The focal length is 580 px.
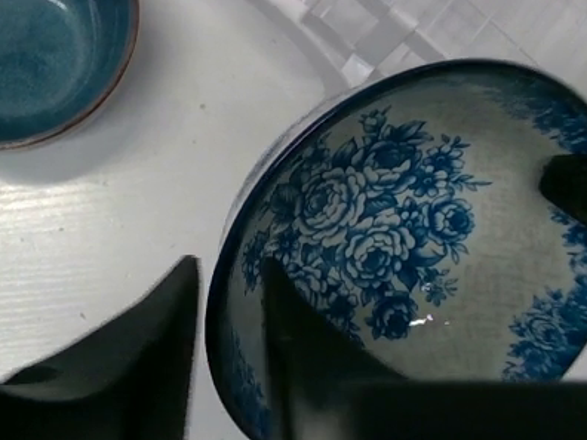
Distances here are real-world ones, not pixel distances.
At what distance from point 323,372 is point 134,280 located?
0.882 feet

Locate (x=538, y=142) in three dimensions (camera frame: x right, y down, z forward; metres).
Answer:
(0.067, -0.021, 0.164)

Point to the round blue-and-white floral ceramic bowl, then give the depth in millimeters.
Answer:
[418, 212], 190 millimeters

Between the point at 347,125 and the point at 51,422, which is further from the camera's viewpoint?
the point at 347,125

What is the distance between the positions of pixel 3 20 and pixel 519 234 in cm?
29.5

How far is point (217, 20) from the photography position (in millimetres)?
360

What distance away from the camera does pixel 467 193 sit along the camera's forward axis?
0.185 meters

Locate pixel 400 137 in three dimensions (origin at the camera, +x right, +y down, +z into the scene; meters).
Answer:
(0.031, -0.025, 0.172)

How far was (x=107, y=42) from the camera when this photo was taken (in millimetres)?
307

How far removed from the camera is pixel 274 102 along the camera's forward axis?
0.366 meters

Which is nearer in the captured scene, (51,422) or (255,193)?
(51,422)

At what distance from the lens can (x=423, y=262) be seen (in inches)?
7.73

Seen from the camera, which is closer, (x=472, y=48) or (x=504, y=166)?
(x=504, y=166)

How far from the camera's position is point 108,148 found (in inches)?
13.18

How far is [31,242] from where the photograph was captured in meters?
0.319

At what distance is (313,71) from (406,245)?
20.9cm

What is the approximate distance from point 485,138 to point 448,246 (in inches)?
1.58

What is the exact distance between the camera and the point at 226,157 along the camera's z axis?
0.354 m
